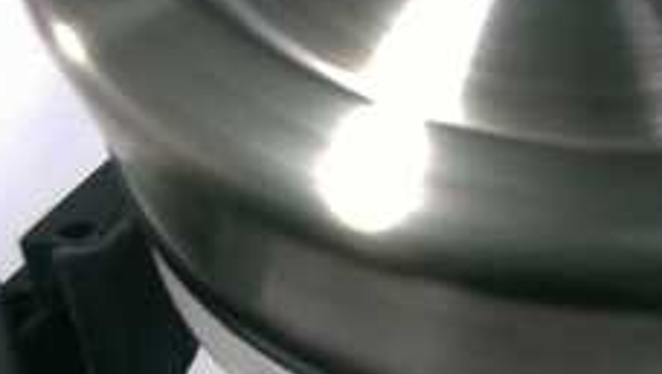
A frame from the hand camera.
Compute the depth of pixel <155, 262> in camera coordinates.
about 0.087 metres
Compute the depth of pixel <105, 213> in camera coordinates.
about 0.085 metres
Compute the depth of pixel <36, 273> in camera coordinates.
about 0.082 metres
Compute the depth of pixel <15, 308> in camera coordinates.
about 0.081 metres
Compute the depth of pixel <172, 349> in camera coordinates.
about 0.091 metres
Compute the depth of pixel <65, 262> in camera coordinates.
about 0.077 metres
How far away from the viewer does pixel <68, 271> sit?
about 0.077 metres
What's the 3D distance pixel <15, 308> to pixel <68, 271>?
about 0.009 metres
